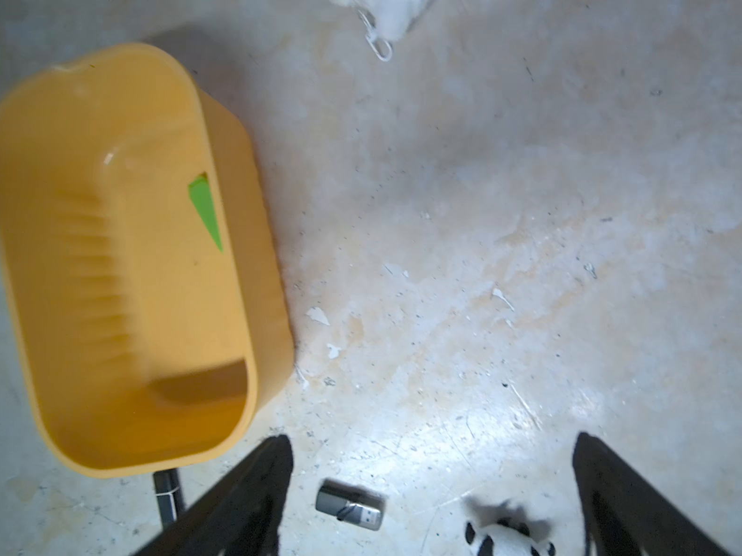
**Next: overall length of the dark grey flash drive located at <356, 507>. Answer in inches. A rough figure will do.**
~2 in

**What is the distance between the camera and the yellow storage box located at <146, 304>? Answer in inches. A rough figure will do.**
~11 in

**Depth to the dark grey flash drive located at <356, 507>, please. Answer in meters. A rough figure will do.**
~0.25 m

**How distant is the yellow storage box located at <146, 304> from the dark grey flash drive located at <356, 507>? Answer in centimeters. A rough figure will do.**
~24 cm

